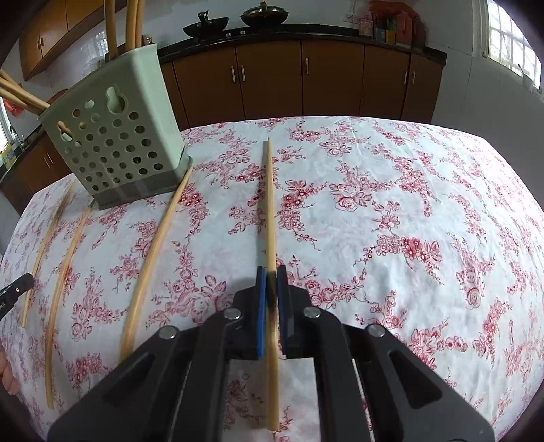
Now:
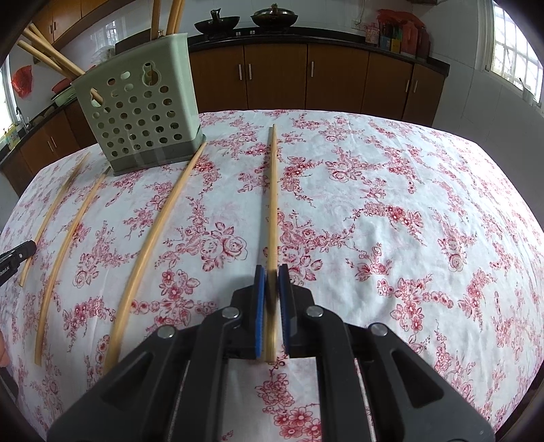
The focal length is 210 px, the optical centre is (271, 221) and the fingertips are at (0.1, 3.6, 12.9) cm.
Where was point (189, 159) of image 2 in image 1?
[174, 190]
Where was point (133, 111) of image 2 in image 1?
[105, 143]
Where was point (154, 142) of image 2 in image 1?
[134, 174]
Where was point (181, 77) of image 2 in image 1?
[151, 98]
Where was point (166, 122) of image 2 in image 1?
[142, 152]
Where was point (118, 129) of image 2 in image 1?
[93, 162]
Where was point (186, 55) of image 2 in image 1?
[156, 70]
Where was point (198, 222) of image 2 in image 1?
[186, 275]
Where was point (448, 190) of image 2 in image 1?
[465, 205]
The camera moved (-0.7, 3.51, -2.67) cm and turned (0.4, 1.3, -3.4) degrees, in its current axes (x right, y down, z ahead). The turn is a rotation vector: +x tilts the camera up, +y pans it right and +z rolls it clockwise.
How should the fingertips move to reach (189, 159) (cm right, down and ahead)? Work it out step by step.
Match in image 1: (174, 190)
Lens distortion: too large to triangulate
Depth by eye: about 22.3 cm
Right of the camera: about -9.5 cm
Down from the camera: about -7.2 cm
From the fingertips = (right, down, depth) - fingertips = (-9.5, -7.2, 22.3) - (0.1, 3.6, 12.9) = (-9.6, -10.8, 9.4) cm
Between the fingers? no
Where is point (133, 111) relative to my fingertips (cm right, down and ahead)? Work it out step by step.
Match in image 1: (105, 143)
Lens distortion: too large to triangulate
Depth by eye: about 16.1 cm
Right of the camera: about -14.5 cm
Down from the camera: about -11.6 cm
From the fingertips = (right, down, depth) - fingertips = (-14.5, -11.6, 16.1) - (0.1, 3.6, 12.9) = (-14.6, -15.2, 3.2) cm
Between the fingers? no
